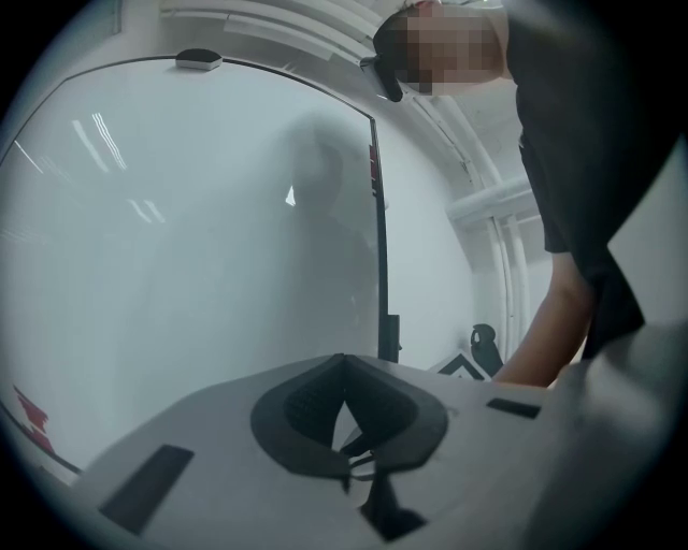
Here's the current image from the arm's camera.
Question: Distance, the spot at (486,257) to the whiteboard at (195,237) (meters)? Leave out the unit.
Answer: 2.188

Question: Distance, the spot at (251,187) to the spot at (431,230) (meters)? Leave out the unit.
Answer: 1.242

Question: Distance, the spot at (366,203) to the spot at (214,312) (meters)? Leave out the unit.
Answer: 0.296

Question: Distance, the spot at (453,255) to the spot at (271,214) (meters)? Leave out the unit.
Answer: 1.515

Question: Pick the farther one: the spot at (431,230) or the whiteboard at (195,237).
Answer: spot at (431,230)

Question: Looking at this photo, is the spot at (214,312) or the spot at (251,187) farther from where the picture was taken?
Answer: spot at (251,187)

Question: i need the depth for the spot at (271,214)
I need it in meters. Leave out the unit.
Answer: 0.201

